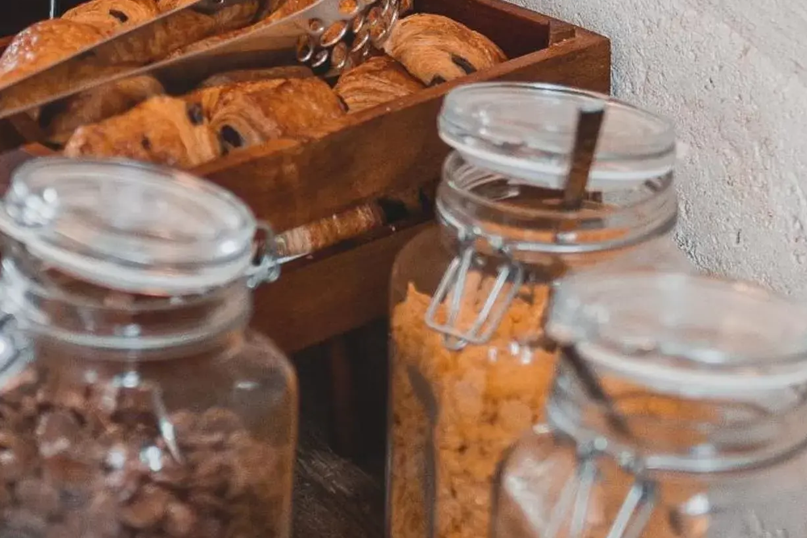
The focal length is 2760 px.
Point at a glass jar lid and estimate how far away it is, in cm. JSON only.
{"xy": [130, 226], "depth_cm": 104.6}
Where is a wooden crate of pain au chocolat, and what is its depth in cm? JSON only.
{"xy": [253, 173], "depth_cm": 116.6}
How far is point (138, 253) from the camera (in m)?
1.03
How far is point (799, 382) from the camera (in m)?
1.01
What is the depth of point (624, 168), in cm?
111.4
